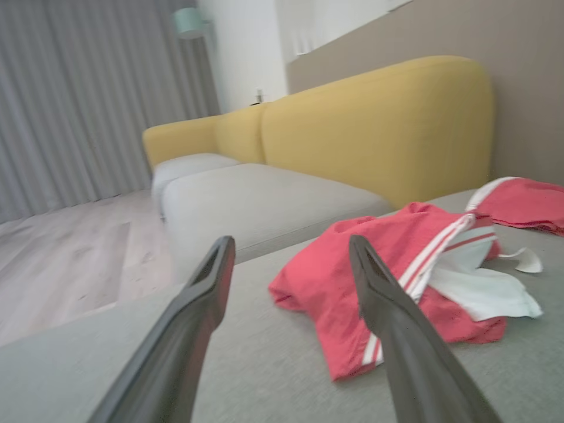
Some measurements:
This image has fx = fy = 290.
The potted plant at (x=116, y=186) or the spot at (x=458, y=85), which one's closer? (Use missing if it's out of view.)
missing
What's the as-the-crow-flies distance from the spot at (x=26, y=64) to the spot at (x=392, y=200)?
The distance is about 142.8 inches.
